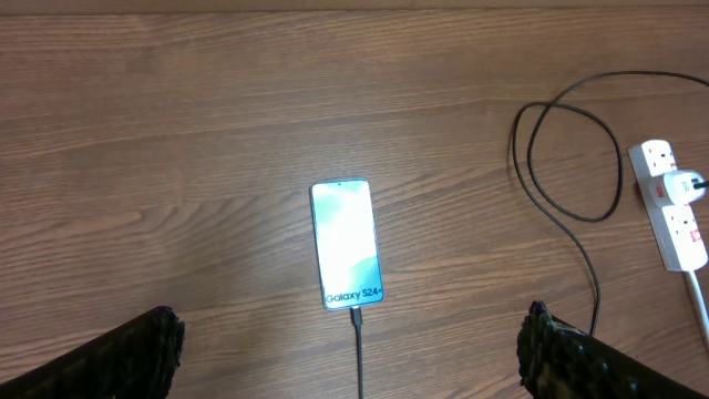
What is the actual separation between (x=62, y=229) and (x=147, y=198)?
0.303 feet

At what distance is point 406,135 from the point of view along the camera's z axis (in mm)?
507

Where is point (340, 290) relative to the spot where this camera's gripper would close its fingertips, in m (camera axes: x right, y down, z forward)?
(-0.017, 0.077, 0.347)

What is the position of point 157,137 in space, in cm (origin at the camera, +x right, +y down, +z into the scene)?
(-24.1, -7.6, 43.6)

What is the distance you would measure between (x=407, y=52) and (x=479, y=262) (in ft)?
1.049

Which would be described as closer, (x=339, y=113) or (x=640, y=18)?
(x=339, y=113)

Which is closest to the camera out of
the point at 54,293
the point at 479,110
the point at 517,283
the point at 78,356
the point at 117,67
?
the point at 78,356

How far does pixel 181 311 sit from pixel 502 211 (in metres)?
0.439

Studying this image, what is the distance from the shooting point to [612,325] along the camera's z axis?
524mm

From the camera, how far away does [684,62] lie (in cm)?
64.9

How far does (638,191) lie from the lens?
0.577 m

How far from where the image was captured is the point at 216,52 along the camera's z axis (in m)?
0.471

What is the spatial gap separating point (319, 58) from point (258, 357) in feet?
1.292

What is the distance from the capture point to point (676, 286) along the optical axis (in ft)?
1.838

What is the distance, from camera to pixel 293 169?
46.4 centimetres

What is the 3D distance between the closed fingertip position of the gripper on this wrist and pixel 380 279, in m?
0.367

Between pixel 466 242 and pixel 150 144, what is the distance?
426 millimetres

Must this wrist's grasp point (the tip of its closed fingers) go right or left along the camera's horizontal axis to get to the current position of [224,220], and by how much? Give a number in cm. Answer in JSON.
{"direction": "left", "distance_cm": 15.8}

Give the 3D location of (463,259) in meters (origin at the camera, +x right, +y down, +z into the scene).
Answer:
(0.147, 0.081, 0.491)

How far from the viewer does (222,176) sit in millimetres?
444

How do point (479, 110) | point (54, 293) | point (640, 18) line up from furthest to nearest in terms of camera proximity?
point (640, 18), point (479, 110), point (54, 293)

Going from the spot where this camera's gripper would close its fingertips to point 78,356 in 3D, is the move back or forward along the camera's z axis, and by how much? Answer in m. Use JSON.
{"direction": "back", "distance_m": 0.029}

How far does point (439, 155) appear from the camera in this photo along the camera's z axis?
0.512m

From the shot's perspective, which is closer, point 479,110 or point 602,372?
point 602,372

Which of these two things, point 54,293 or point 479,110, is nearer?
point 54,293

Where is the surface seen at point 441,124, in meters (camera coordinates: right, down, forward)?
(0.124, -0.109, 0.521)

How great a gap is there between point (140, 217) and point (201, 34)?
248 mm
